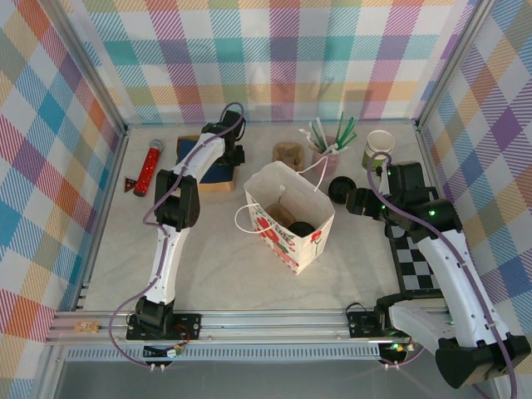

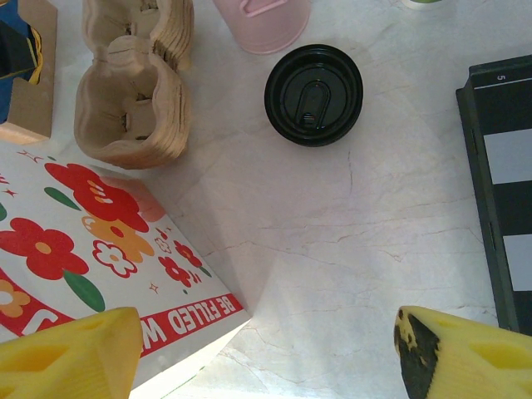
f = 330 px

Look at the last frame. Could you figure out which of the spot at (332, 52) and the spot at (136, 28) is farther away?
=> the spot at (136, 28)
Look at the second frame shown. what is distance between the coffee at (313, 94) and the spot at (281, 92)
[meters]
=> 0.032 meters
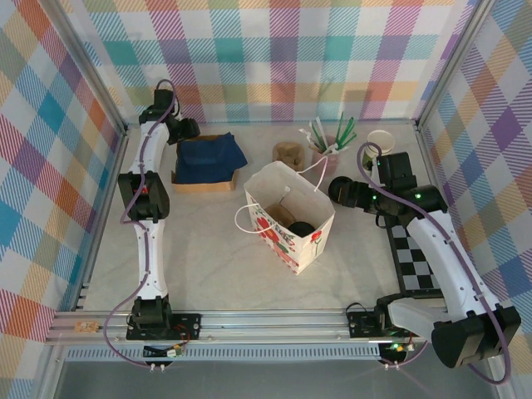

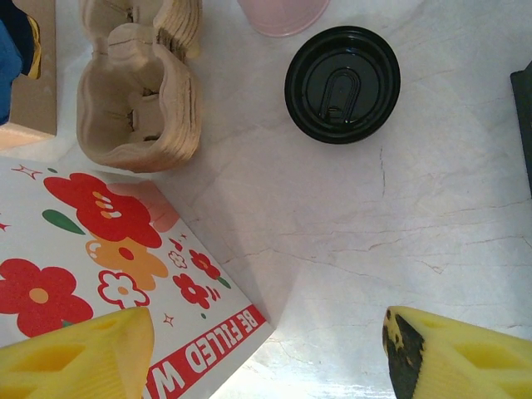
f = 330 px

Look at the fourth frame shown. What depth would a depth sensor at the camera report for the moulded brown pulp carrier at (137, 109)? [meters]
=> 0.324 meters
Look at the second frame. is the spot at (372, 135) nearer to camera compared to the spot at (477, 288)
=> no
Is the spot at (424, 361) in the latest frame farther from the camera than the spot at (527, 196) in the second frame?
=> no
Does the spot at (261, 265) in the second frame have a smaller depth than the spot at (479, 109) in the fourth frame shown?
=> no
